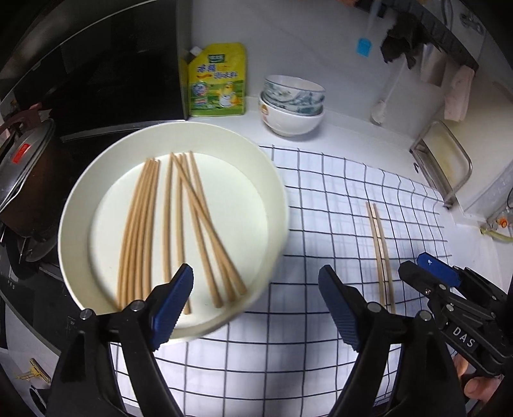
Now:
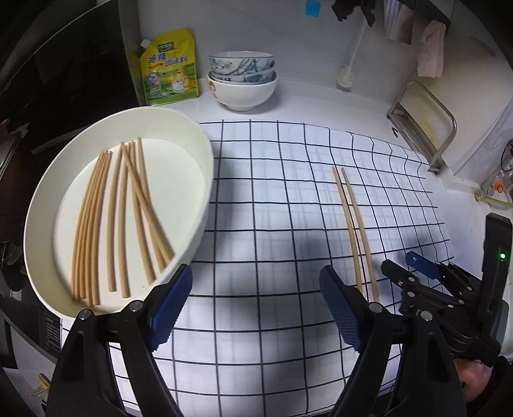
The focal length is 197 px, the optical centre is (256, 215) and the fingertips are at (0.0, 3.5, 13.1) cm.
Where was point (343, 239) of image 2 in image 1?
[372, 267]
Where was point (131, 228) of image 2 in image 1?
[191, 243]
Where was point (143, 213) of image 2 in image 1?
[204, 229]
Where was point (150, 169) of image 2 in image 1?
[206, 185]
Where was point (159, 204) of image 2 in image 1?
[219, 222]
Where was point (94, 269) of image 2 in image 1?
[147, 280]
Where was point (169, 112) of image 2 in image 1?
[232, 134]
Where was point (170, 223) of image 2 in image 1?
[233, 244]
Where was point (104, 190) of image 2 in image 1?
[155, 199]
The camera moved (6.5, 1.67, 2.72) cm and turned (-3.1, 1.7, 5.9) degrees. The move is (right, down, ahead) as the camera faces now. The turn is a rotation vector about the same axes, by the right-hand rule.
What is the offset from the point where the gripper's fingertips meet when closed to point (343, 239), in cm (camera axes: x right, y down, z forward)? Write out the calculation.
Match in image 1: (372, 267)
Lens distortion: too large to triangulate
Depth ≈ 24.4 cm
Right of the camera ≈ 11.6 cm
Down from the camera ≈ 3.3 cm
Offset = (right, down, depth) - fingertips = (11.6, 3.3, 24.4) - (0.0, 3.5, 13.1) = (11.6, -0.2, 11.3) cm
Between the fingers? no
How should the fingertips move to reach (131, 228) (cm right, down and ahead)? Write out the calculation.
Match in image 1: (191, 243)
Lens distortion: too large to triangulate
Depth ≈ 19.8 cm
Right of the camera ≈ -14.7 cm
Down from the camera ≈ 1.6 cm
Offset = (right, down, depth) - fingertips = (-14.7, 1.6, 19.8) - (0.0, 3.5, 13.1) = (-14.7, -1.9, 6.7) cm
Between the fingers? no
